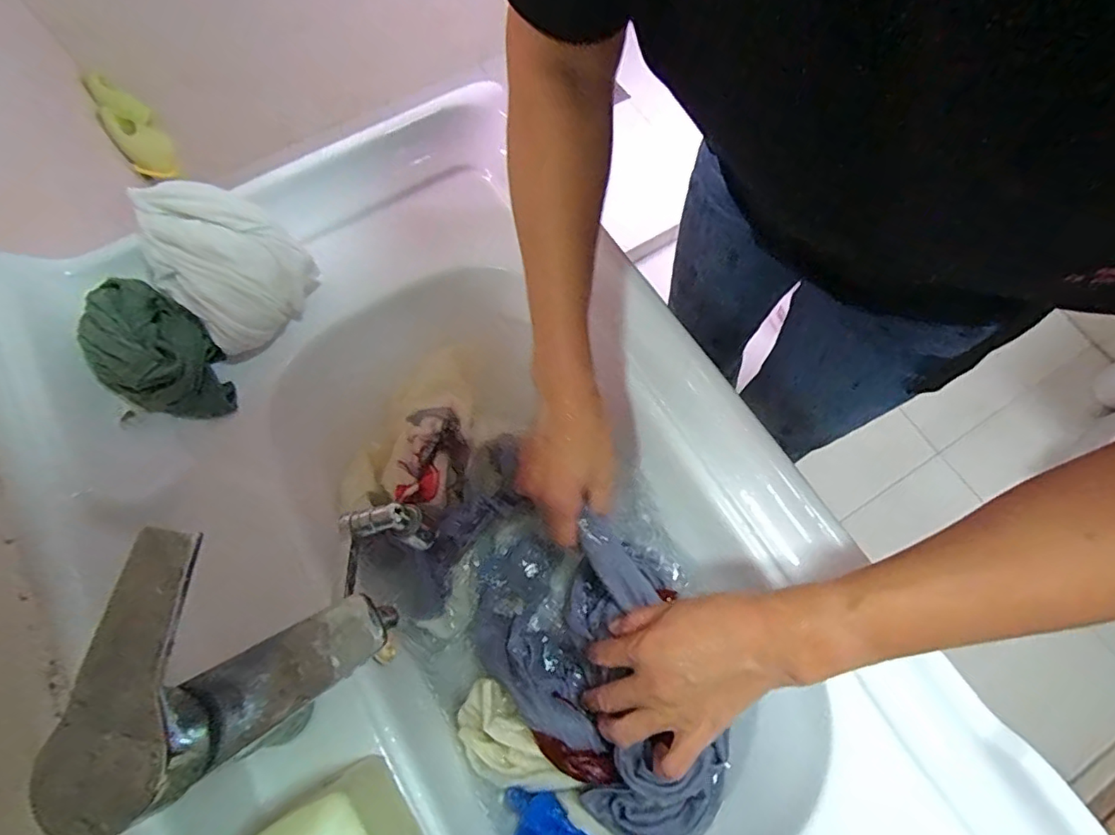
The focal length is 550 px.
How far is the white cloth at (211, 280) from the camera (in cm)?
46.4
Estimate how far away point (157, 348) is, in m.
0.42
